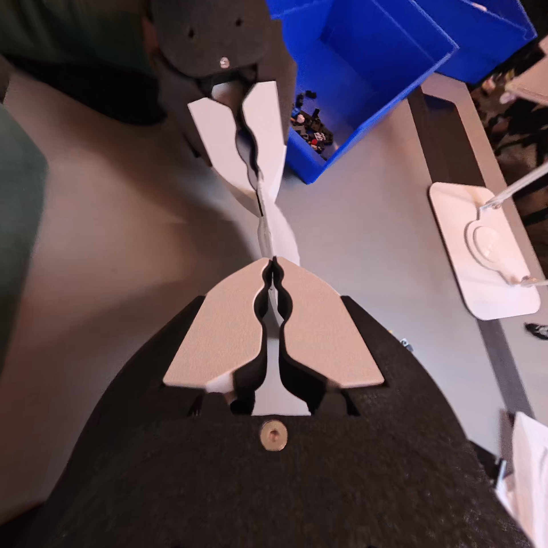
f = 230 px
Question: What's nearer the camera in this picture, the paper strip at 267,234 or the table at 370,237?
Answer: The paper strip

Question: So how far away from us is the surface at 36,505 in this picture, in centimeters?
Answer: 16.0 centimeters

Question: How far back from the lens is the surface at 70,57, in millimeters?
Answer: 231 millimeters

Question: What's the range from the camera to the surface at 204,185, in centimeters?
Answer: 26.5 centimeters

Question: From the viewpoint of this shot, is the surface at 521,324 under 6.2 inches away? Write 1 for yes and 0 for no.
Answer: 0

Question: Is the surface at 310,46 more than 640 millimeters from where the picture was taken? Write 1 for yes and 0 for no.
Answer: 0

